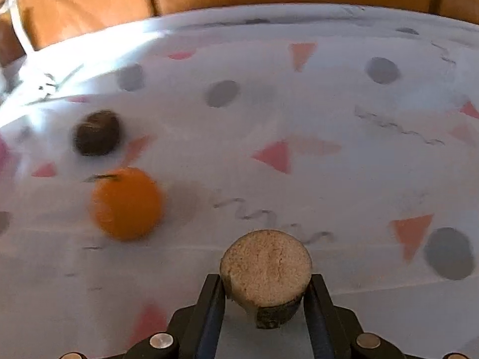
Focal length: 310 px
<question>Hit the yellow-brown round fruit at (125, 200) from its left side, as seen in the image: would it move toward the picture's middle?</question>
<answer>yes</answer>
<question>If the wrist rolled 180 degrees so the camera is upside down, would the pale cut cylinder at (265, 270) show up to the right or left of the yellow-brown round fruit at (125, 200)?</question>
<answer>left</answer>
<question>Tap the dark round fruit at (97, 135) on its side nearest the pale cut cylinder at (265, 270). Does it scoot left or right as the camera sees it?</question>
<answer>left</answer>
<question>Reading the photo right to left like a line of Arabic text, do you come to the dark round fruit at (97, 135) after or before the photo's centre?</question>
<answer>after</answer>
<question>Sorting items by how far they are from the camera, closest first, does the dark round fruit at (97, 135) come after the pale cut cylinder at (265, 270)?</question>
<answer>yes</answer>
